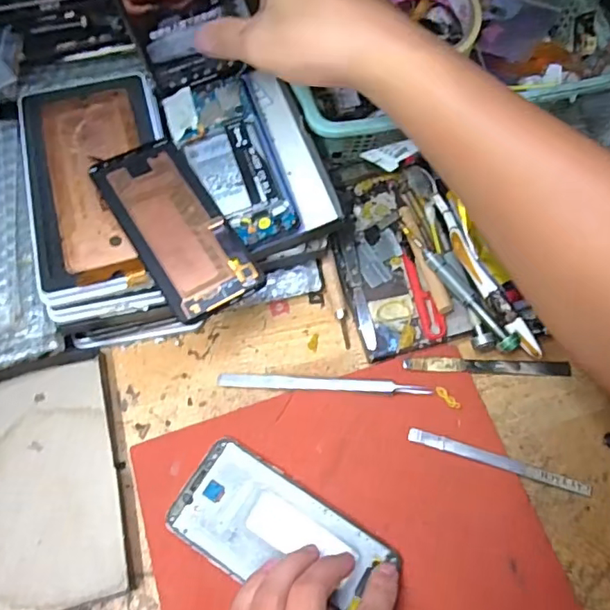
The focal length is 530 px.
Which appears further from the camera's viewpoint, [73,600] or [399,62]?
[73,600]

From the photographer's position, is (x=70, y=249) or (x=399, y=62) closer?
(x=399, y=62)

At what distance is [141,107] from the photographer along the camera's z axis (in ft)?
1.353

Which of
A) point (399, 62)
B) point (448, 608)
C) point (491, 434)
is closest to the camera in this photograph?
point (399, 62)

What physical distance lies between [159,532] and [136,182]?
9.63 inches

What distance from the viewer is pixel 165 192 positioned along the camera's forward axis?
38.0 cm

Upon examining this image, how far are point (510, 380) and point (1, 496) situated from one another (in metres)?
0.380

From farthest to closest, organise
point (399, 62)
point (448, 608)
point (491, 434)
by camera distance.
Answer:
1. point (491, 434)
2. point (448, 608)
3. point (399, 62)

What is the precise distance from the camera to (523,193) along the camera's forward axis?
0.819ft

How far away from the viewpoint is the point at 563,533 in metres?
0.360

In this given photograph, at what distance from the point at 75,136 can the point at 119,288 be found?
13.3 centimetres

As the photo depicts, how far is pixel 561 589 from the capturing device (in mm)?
343

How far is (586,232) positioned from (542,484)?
214 millimetres

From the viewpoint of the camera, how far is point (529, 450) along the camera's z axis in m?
0.383

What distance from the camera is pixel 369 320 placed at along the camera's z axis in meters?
0.418

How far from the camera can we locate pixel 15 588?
13.67 inches

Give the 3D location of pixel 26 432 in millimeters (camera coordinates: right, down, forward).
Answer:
(-204, 93, 389)

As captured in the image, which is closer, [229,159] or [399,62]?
[399,62]

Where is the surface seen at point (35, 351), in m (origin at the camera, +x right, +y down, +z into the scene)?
(-0.188, 0.033, 0.370)

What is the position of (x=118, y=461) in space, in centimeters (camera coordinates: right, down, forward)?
(-13.3, 11.1, 37.7)

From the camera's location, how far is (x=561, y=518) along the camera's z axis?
1.194 ft

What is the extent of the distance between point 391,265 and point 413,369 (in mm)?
89

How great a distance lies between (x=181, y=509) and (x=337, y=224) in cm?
22.7
